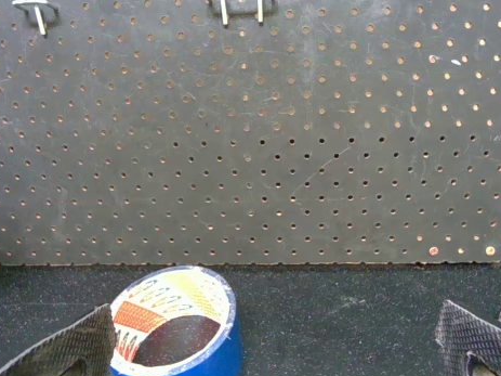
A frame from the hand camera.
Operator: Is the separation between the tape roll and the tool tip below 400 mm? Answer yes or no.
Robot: Yes
